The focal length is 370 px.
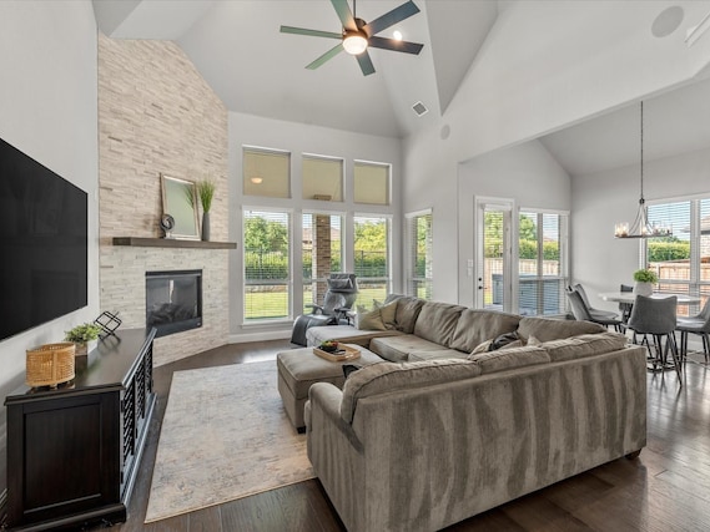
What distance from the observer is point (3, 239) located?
1898 mm

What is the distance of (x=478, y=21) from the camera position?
5.10 metres

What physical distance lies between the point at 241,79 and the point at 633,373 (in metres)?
6.12

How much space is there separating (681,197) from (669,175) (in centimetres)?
42

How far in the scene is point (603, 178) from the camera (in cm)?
670

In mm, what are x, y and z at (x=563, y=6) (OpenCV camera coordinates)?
(2349, -2921, 4139)

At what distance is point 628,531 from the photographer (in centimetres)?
183

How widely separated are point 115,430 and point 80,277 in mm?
1660

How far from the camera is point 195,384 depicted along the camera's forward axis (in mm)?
4076

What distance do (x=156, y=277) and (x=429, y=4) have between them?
5094mm

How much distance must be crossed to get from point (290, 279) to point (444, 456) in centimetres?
519

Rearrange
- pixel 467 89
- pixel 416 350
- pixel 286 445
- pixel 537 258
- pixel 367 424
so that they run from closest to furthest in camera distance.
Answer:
pixel 367 424, pixel 286 445, pixel 416 350, pixel 467 89, pixel 537 258

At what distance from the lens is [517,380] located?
1.93 metres

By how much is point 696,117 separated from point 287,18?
19.2ft

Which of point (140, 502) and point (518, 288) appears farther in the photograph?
point (518, 288)

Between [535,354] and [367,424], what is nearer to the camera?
[367,424]

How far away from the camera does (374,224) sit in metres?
7.36

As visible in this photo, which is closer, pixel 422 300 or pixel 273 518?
pixel 273 518

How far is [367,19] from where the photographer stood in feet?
18.3

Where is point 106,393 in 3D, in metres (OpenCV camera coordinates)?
(-1.34, 0.69, 2.04)

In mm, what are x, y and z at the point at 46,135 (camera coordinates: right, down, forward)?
(-2175, -926, 2683)

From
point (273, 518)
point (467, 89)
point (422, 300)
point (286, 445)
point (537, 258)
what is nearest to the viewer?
point (273, 518)

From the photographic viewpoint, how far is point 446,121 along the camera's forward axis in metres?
6.12
